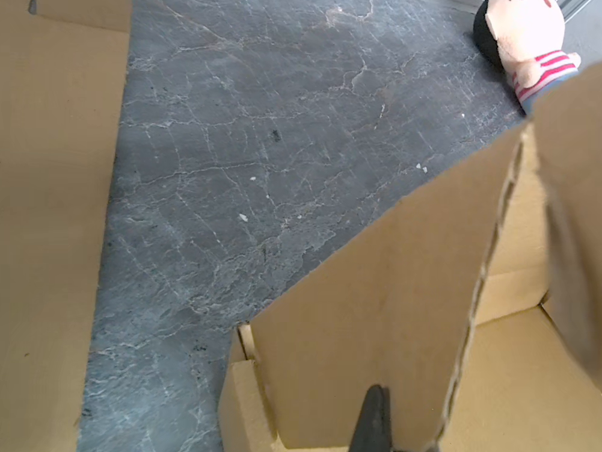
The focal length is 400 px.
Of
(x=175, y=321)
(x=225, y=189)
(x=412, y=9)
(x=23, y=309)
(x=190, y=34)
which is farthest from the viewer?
(x=412, y=9)

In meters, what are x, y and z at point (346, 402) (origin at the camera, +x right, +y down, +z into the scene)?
(0.014, 0.045, 0.116)

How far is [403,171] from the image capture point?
0.33m

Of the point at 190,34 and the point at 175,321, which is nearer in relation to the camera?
the point at 175,321

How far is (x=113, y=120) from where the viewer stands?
0.799 ft

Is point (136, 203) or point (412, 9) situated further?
point (412, 9)

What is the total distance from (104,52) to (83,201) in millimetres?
89

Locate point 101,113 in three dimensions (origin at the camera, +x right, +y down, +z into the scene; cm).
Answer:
(-10.3, -5.8, 24.2)

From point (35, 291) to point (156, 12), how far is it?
7.09 inches

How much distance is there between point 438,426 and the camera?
0.236 feet

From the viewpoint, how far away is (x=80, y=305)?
0.677 feet

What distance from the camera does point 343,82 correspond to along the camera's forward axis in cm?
33.8

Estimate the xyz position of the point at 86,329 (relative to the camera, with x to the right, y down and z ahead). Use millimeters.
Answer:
(-87, 40, 204)

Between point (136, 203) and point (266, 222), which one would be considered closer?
point (136, 203)

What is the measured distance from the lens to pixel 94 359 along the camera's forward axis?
8.11 inches

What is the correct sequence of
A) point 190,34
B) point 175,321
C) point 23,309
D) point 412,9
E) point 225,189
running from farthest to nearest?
point 412,9, point 190,34, point 225,189, point 175,321, point 23,309

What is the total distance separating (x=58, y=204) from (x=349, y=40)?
10.24 inches

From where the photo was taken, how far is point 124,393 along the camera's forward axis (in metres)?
0.20

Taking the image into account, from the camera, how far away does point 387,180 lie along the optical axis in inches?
12.45

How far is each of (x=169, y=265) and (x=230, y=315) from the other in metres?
0.04

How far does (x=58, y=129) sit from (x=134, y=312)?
95 mm

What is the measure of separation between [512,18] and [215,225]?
1.275 feet

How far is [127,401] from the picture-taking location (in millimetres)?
205
